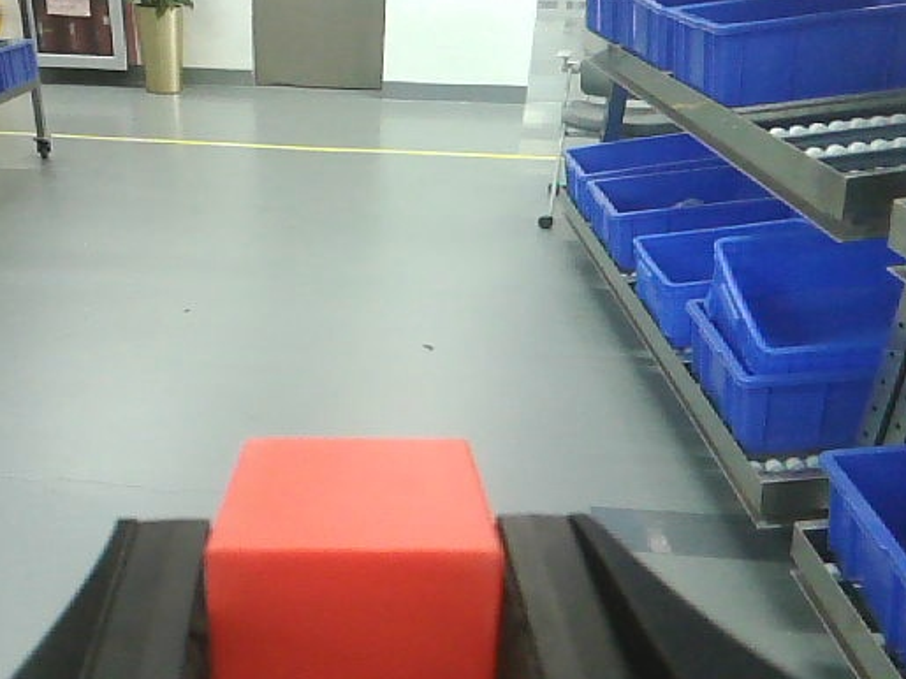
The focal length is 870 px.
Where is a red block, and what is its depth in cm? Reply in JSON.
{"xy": [358, 562], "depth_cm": 9.6}
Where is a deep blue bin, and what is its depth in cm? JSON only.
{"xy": [869, 479], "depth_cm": 127.3}
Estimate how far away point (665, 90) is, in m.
2.030
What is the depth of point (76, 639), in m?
0.089
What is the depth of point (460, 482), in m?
0.107
